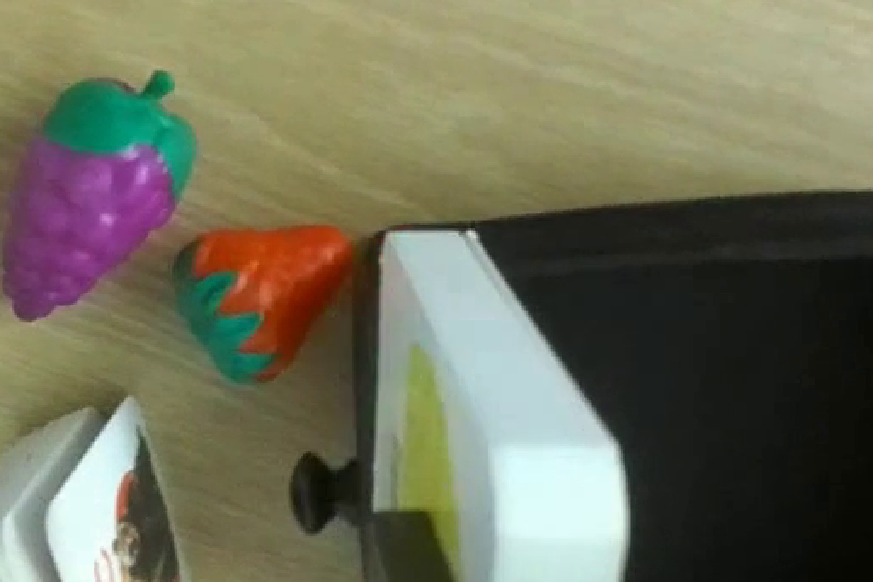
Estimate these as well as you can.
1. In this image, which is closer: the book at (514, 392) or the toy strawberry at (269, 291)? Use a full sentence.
Between the toy strawberry at (269, 291) and the book at (514, 392), the nearer to the camera turns out to be the book.
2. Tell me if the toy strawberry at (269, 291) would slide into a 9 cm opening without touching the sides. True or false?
true
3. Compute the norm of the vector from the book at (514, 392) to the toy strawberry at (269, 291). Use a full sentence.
distance from the book at (514, 392) to the toy strawberry at (269, 291) is roughly 196 mm
